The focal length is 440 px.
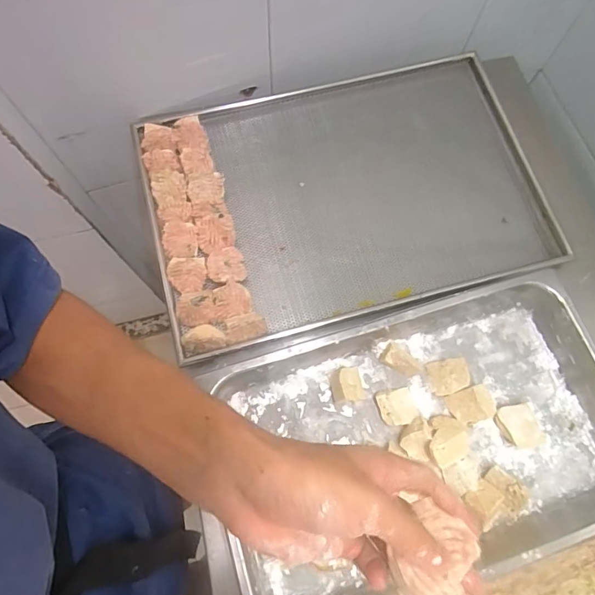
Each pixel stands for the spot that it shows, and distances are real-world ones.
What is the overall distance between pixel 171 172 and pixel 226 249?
15.8 cm

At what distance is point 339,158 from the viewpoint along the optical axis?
2.441 ft

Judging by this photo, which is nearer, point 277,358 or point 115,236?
point 277,358

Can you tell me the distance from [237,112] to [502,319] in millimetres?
546

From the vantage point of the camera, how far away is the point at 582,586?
1.644 feet

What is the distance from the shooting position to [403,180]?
72.1 centimetres

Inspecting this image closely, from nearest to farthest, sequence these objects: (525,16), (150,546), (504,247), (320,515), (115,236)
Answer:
1. (320,515)
2. (150,546)
3. (504,247)
4. (525,16)
5. (115,236)

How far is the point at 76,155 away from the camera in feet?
2.652

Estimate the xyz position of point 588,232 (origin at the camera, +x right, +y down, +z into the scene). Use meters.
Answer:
(0.501, -0.112, 0.748)

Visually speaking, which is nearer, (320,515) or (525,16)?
(320,515)

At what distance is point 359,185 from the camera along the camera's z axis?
0.722m

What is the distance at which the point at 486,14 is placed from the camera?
2.689 feet

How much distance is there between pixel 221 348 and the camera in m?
0.600

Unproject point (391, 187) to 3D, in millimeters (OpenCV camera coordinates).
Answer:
(155, -181, 716)

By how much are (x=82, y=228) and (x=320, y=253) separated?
49.0 cm

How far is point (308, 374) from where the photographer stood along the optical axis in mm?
610

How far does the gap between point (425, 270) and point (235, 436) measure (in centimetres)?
49.9

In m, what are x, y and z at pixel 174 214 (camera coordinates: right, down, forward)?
(-0.185, -0.125, 0.662)

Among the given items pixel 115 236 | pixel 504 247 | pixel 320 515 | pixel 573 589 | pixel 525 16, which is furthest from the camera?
pixel 115 236

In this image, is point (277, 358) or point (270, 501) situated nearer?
point (270, 501)

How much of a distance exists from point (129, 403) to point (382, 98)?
26.95 inches

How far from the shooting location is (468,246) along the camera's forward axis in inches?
27.65

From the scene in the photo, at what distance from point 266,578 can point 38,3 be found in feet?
2.501
